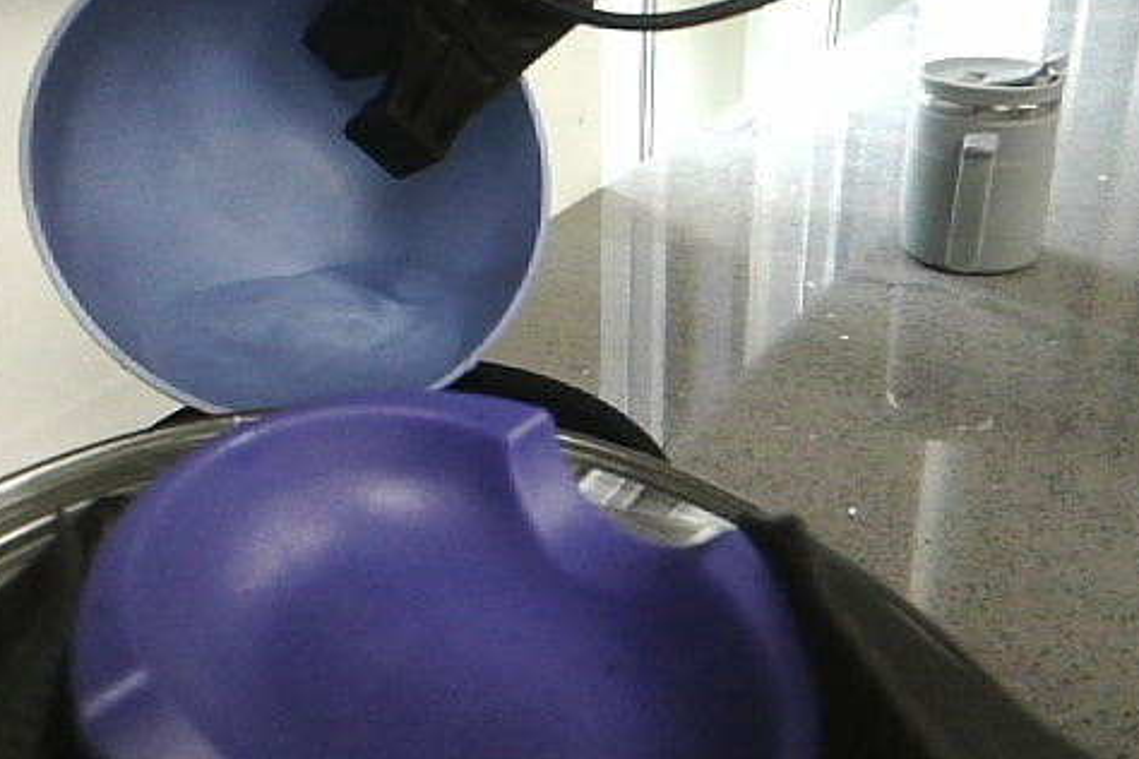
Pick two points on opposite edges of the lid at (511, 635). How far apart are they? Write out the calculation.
Real size ≈ 4.8 cm
Edge pixels: (75, 635), (796, 635)
Apparent size = 796 − 75 = 721 px
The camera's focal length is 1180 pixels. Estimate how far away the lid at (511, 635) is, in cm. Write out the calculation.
Distance from the camera = focal length × real size / apparent size = 1180 × 4.8 / 721 = 7.9 cm
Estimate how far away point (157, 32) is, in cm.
35.0
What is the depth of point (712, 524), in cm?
24.5
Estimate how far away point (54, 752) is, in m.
0.07
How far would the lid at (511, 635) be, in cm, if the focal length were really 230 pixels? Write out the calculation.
Distance from the camera = focal length × real size / apparent size = 230 × 4.8 / 721 = 1.5 cm
